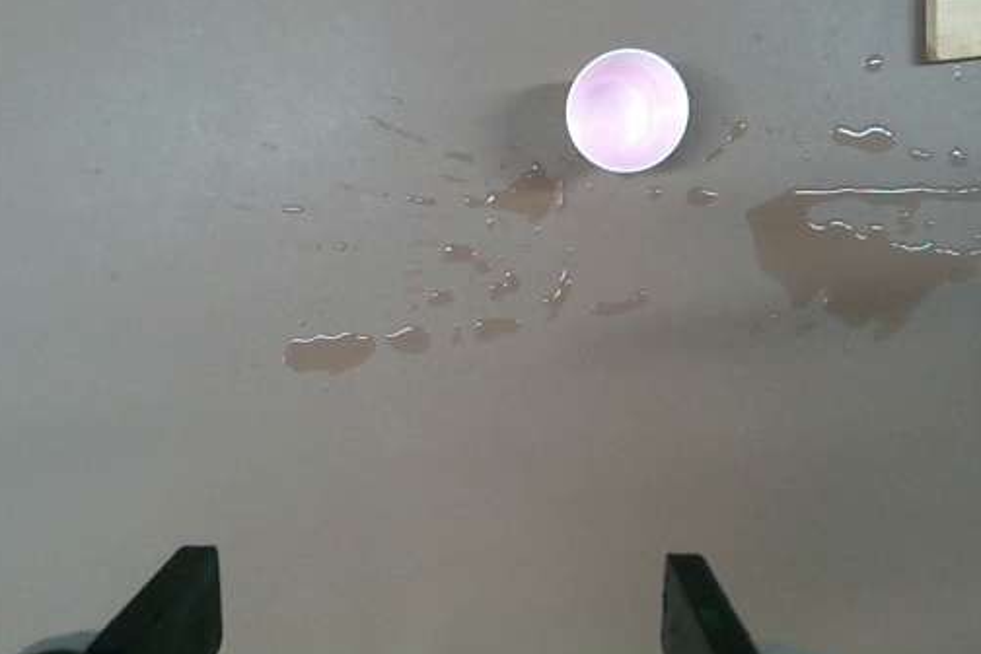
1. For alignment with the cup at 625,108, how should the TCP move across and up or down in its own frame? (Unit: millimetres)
The gripper should go 99mm right and 166mm up.
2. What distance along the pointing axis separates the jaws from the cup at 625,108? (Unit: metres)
Looks like 0.352m.
